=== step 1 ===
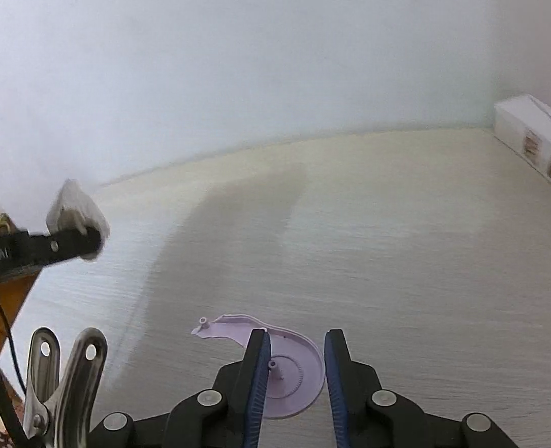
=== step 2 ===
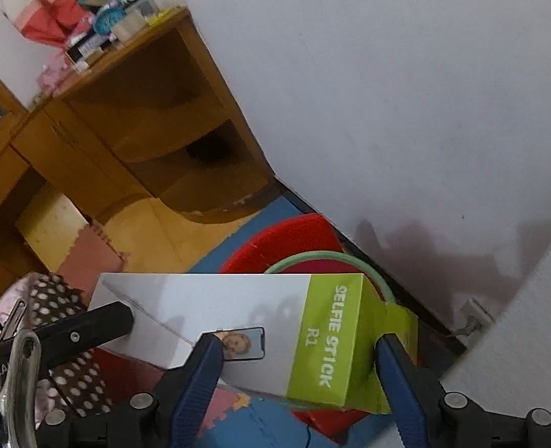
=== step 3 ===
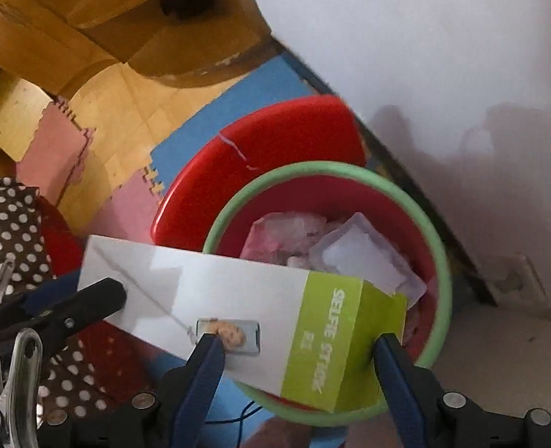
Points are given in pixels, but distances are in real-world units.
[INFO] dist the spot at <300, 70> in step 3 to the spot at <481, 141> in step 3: 0.613 metres.
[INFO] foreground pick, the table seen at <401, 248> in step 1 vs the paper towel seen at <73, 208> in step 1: The paper towel.
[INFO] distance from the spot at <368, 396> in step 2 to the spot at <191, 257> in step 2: 1.177 metres.
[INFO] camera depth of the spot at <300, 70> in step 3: 0.780 metres.
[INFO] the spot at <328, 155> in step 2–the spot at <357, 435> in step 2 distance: 0.714 metres.
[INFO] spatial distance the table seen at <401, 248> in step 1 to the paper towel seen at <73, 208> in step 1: 0.218 metres.
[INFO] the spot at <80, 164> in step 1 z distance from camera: 0.512 metres.
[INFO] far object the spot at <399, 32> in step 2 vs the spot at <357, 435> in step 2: The spot at <357, 435> in step 2.
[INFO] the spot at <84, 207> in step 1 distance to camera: 0.178 metres.
